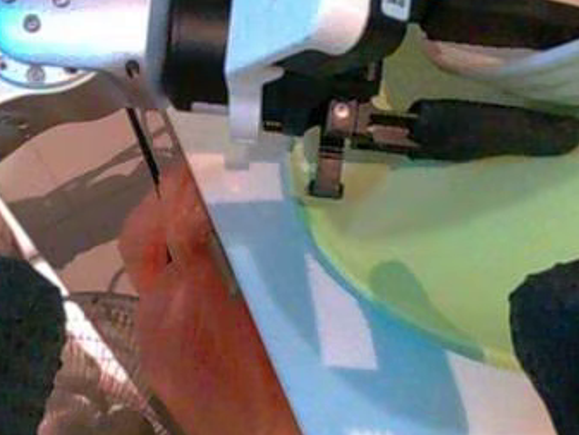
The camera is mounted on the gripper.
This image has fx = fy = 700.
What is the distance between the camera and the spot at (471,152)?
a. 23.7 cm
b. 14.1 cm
a

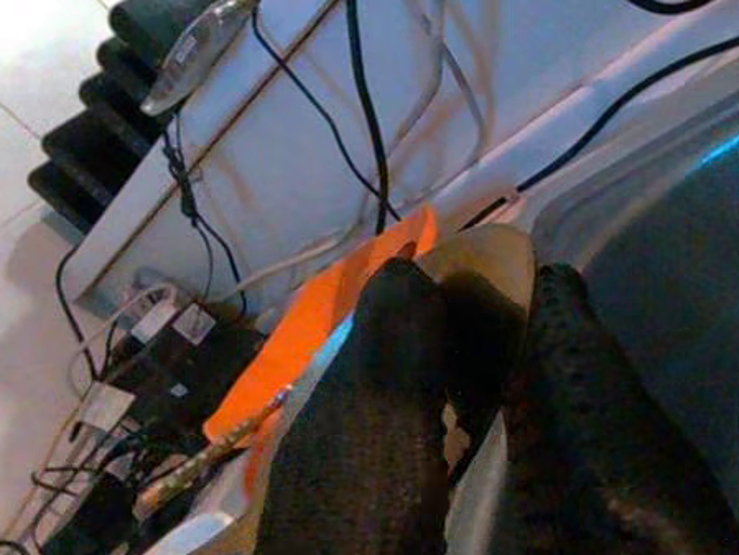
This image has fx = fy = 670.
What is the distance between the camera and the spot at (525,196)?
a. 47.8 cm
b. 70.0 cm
a

